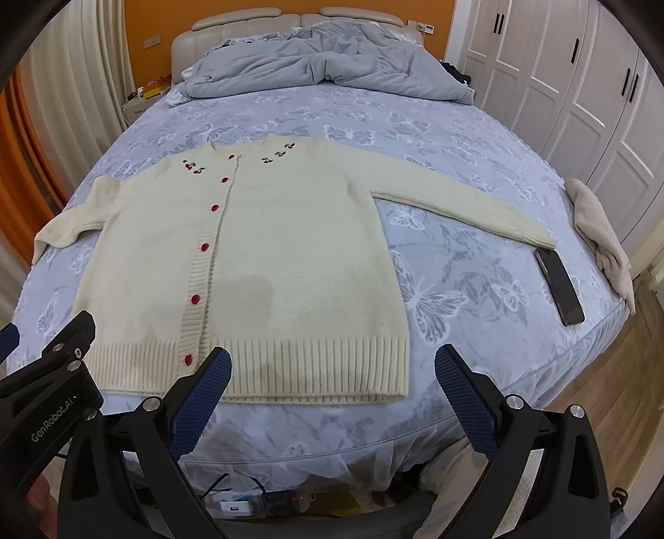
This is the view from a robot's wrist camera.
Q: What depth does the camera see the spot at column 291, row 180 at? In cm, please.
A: 41.8 centimeters
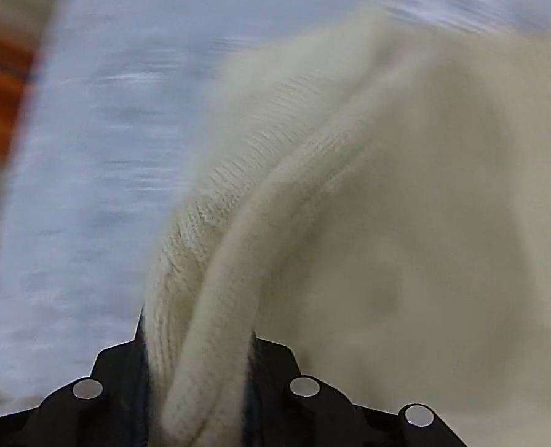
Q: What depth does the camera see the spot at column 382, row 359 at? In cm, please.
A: 20.6 centimeters
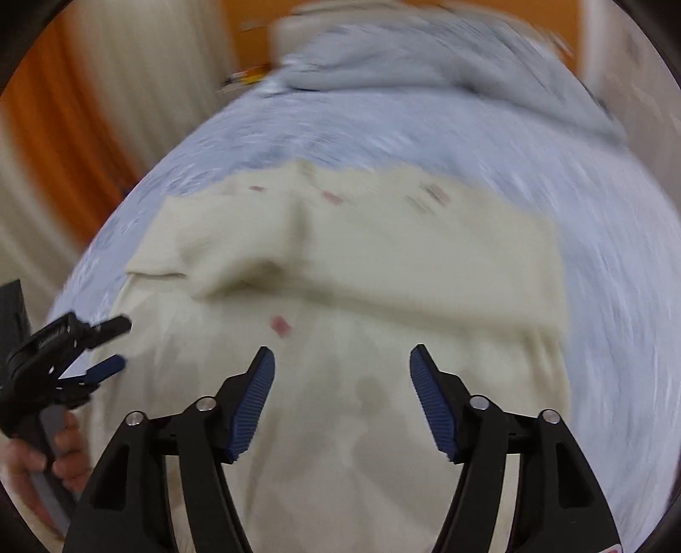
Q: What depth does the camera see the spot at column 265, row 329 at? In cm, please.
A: 21.7 centimeters
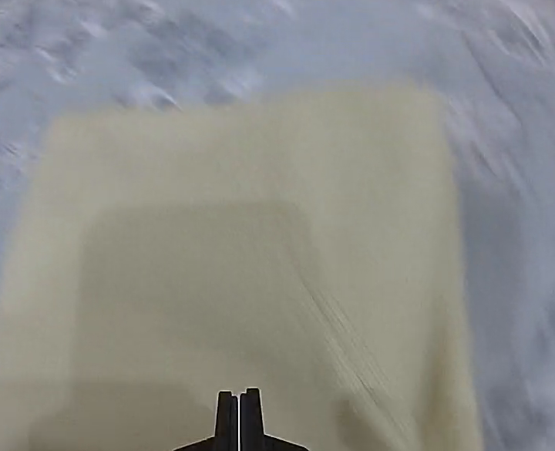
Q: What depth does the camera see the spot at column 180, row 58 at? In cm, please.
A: 38.0 centimeters
